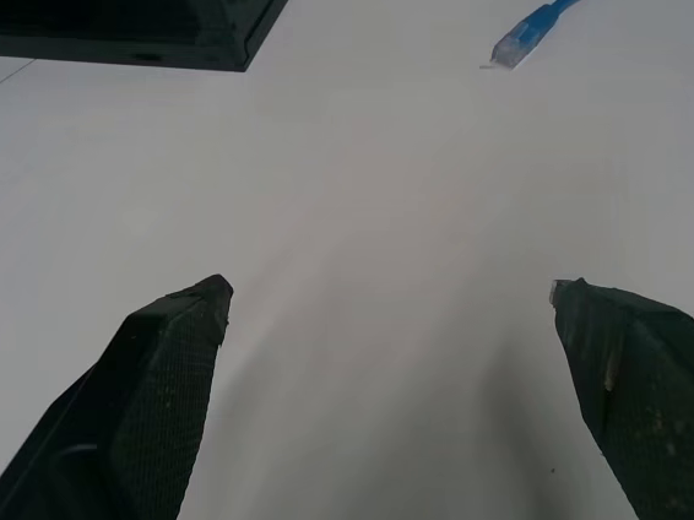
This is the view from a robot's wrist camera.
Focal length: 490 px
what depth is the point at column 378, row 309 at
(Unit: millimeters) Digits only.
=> 156
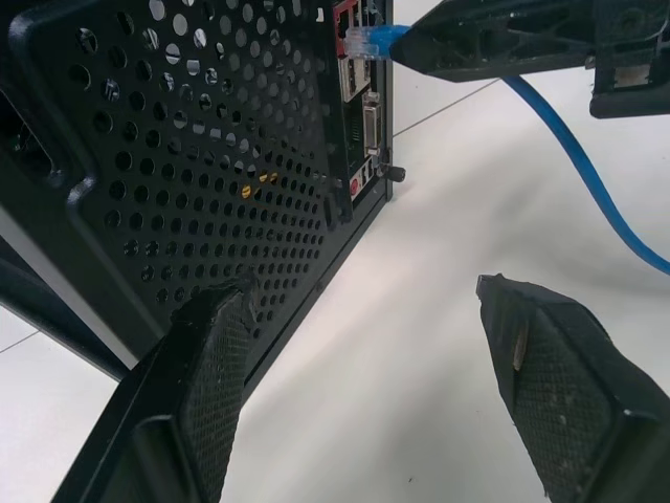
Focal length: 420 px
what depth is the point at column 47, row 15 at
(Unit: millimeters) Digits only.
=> 83
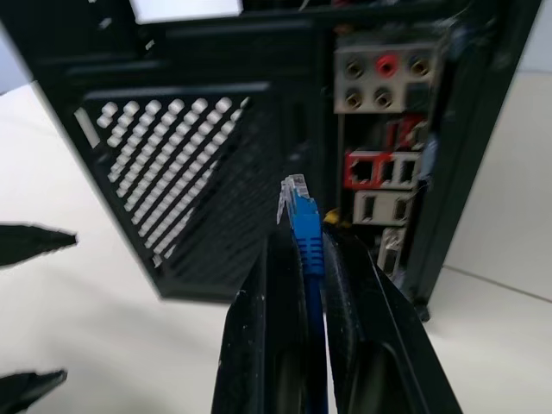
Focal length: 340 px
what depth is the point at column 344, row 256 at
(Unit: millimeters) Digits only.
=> 74
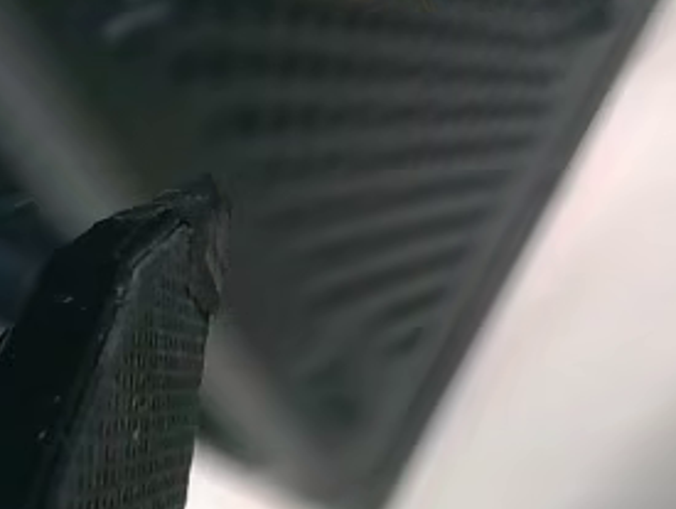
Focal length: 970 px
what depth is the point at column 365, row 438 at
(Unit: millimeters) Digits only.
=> 195
